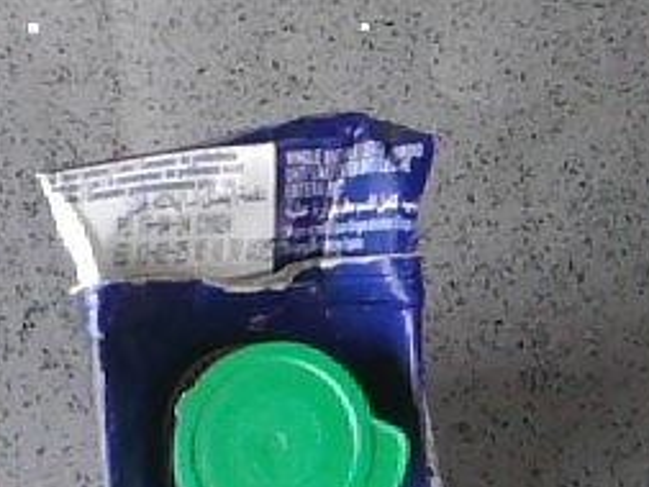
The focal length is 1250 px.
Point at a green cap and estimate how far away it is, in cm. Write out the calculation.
Location: (291, 470)
Opposite edges: (175, 448), (406, 448)
Size in the image = 406 - 175 = 231 px
Actual size ≈ 3.6 cm
Depth = focal length * actual size / size in the image = 1250 * 3.6 / 231 = 19.5 cm
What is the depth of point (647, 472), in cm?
38.9
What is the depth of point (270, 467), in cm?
19.6
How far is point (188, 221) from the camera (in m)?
0.21
